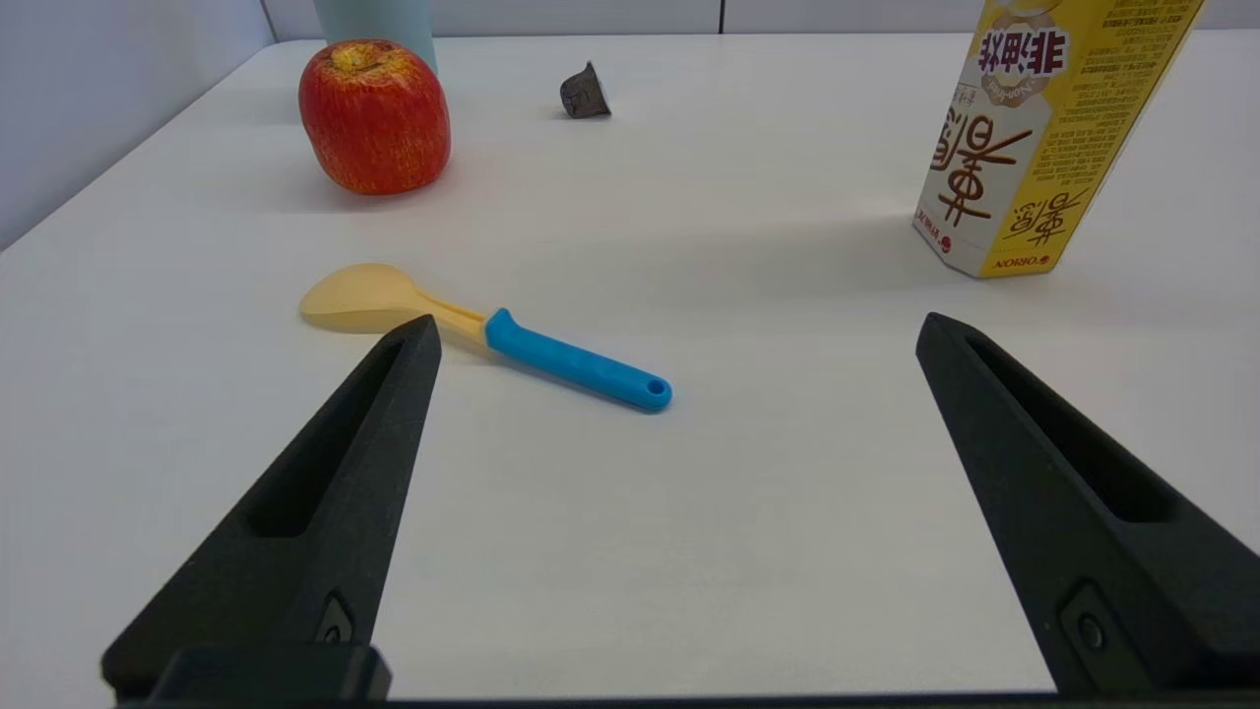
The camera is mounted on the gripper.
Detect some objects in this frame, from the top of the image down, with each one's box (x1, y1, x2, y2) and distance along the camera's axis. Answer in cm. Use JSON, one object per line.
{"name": "yellow drink carton", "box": [914, 0, 1203, 278], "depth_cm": 24.3}
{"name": "red apple", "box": [298, 39, 451, 194], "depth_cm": 32.2}
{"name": "dark brown chocolate piece", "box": [560, 61, 611, 119], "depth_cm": 43.5}
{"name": "blue and yellow spoon", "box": [299, 264, 672, 412], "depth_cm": 27.6}

